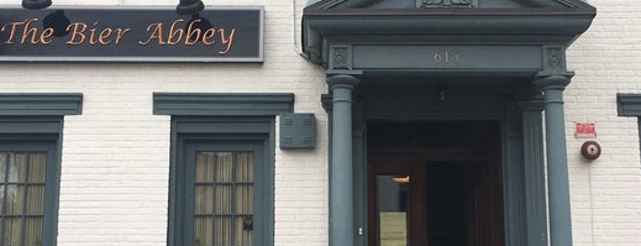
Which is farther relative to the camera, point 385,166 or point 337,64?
point 385,166

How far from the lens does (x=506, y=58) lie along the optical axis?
769 centimetres

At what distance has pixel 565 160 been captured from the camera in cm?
768

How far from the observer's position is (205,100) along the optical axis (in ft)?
28.5

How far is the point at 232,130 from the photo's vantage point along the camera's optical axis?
8788 mm

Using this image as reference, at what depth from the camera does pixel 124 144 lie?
8.62m

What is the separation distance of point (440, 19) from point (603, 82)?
2.40m

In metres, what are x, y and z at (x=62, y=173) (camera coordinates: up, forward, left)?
(-0.53, 8.56, 2.72)

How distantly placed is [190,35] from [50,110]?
5.54 ft

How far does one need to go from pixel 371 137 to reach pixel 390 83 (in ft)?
2.78

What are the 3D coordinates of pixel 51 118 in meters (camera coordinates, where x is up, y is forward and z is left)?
(0.05, 8.71, 2.89)

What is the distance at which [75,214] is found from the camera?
8509 millimetres

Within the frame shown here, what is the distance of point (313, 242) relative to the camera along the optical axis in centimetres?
854

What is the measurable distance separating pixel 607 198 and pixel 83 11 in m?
5.94

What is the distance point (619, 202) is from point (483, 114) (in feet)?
5.49

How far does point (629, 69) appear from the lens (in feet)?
29.0

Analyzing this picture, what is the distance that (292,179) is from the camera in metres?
8.62

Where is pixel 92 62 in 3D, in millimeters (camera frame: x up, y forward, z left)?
(648, 8691, 2447)

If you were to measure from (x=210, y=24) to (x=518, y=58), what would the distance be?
129 inches

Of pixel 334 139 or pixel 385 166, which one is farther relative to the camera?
pixel 385 166
